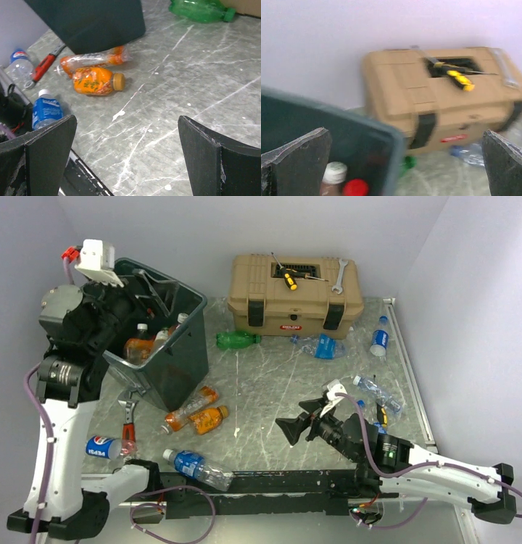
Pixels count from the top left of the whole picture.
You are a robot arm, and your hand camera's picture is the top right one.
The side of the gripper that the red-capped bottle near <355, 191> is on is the left.
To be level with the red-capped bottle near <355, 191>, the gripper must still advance 0.06 m.
